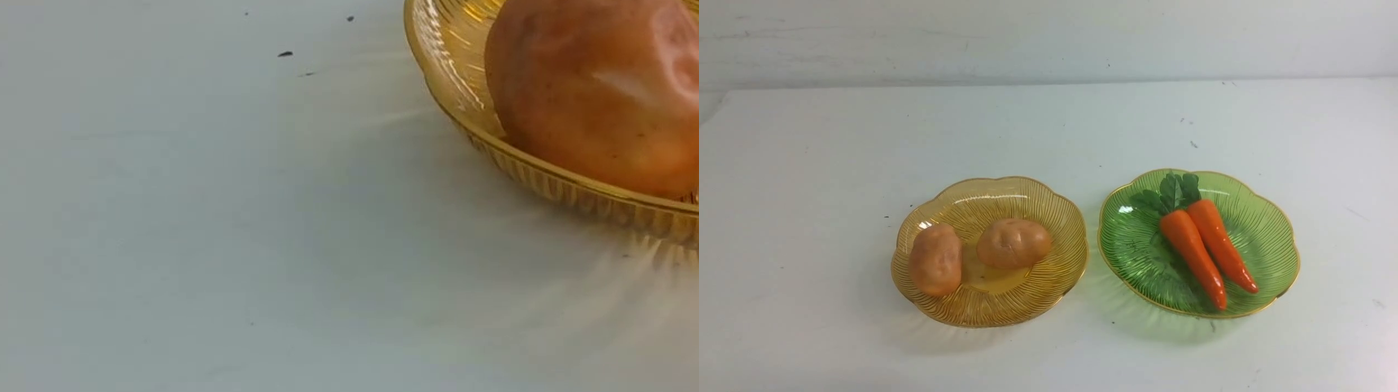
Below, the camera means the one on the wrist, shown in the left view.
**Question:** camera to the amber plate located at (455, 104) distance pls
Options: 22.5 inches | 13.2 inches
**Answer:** 13.2 inches

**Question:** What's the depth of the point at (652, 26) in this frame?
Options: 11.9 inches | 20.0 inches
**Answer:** 11.9 inches

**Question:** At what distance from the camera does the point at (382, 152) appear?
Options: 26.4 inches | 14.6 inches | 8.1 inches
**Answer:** 14.6 inches

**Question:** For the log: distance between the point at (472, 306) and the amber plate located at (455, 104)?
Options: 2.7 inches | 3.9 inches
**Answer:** 2.7 inches

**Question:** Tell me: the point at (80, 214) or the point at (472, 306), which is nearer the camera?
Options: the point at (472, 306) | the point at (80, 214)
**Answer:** the point at (472, 306)

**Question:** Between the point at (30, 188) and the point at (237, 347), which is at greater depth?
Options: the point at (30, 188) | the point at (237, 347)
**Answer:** the point at (30, 188)

